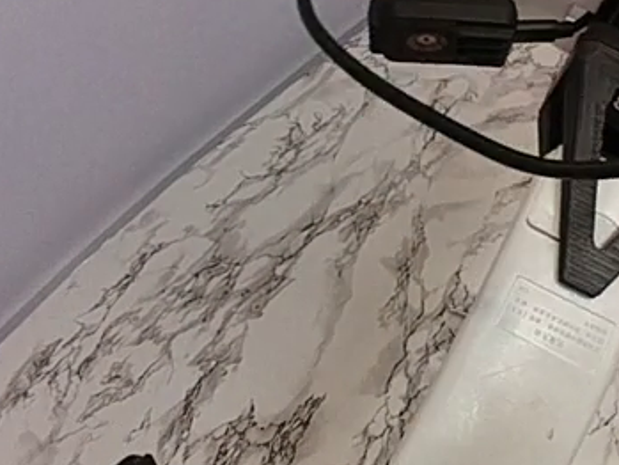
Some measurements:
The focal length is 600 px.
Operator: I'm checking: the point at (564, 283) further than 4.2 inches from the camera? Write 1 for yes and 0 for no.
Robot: 1
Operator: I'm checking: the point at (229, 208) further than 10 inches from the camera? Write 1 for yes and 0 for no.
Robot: 1
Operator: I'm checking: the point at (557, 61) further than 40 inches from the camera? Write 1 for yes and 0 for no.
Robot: 0
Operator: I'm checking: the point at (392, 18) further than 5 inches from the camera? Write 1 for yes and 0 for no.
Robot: 1
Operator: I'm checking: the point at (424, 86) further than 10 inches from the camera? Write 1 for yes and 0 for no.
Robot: 1
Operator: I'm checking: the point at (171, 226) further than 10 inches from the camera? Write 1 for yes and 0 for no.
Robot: 1
